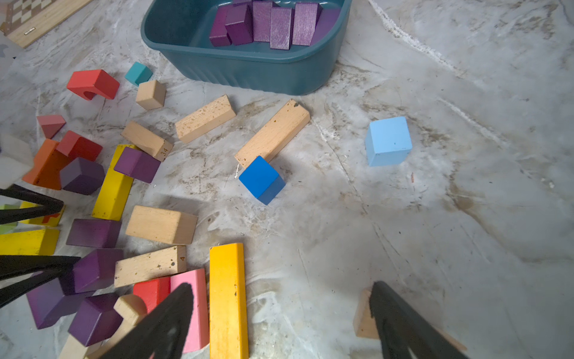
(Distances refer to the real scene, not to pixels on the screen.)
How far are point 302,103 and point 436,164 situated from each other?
0.479 ft

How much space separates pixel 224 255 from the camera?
188mm

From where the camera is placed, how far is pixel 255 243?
0.200 metres

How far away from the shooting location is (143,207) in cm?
21.0

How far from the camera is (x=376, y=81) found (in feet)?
0.730

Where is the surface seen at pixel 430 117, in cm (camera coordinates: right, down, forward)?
(14.5, -5.5, 19.7)

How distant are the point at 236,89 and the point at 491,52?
11.01 inches

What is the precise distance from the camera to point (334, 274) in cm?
17.6

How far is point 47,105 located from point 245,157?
41.8 cm

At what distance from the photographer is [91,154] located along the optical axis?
0.282 m

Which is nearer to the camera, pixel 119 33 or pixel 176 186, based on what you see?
pixel 176 186

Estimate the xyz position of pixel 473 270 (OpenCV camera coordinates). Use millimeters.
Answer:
(147, 67, 155)

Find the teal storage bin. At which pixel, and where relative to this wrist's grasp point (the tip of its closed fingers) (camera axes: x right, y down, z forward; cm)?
(248, 73), offset (-3.7, -15.6, 12.2)

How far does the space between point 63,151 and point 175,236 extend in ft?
0.718

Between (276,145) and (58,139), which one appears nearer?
(276,145)

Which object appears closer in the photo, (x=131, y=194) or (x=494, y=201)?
(x=494, y=201)

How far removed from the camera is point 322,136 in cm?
21.8

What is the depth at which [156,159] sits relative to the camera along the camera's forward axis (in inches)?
9.94
